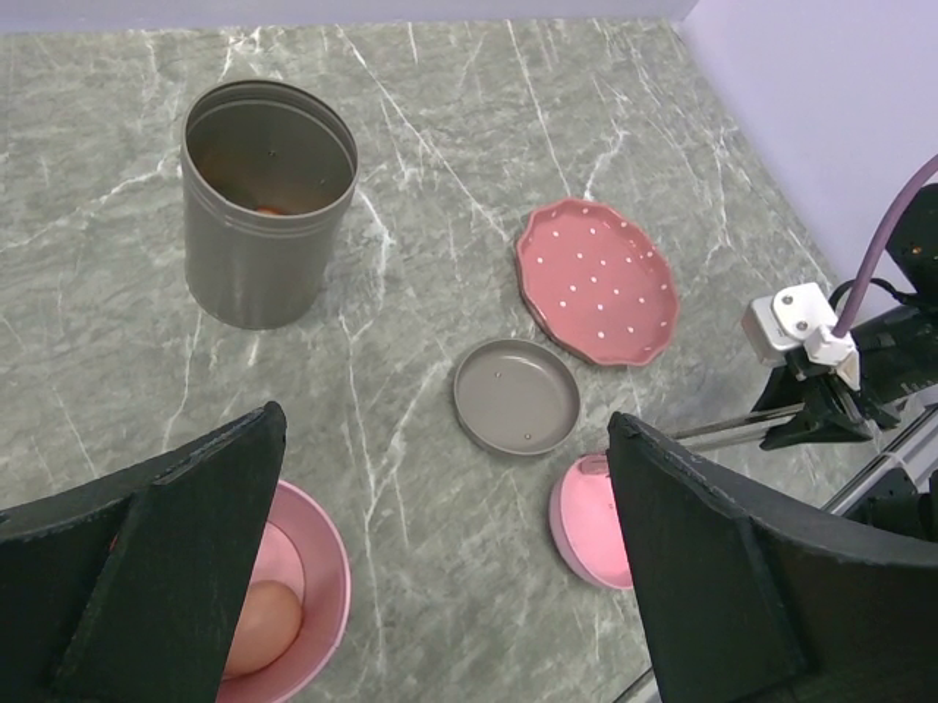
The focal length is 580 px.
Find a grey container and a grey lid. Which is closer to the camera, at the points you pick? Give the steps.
Grey container: at (268, 150), depth ≈ 41.0 cm
Grey lid: at (516, 394), depth ≈ 53.0 cm
Depths: 41.0 < 53.0
Answer: grey container
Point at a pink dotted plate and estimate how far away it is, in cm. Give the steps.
Location: (597, 284)
Opposite edges: (523, 235), (672, 334)
Span in the image = √((672 - 523)² + (334 - 235)²) = 179 px
True span ≈ 19.1 cm
Depth = focal length × true span / span in the image = 580 × 19.1 / 179 = 61.9 cm
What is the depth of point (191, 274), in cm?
42.8
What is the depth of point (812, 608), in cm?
6.1
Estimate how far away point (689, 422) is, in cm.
60.2
